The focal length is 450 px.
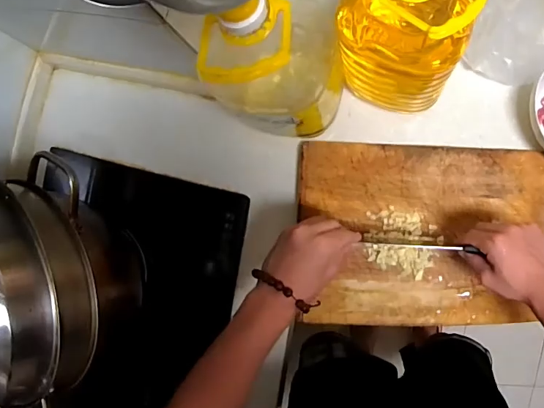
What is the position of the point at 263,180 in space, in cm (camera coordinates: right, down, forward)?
(-1.3, -3.7, 71.4)

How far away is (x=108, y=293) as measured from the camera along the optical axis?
0.531 meters

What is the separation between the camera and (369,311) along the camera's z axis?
653 millimetres

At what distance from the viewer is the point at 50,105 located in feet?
2.698

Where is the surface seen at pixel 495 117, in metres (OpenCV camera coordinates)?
(0.352, -0.137, 0.644)

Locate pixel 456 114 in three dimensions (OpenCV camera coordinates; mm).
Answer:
(290, -142, 660)

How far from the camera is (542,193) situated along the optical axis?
0.597 m

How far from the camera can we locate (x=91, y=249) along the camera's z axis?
54.1 cm

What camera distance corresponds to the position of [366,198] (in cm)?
65.5

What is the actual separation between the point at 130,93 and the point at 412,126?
1.611ft

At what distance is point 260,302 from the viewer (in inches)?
19.66

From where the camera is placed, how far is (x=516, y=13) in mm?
520

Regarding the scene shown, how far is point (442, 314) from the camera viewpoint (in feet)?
2.076
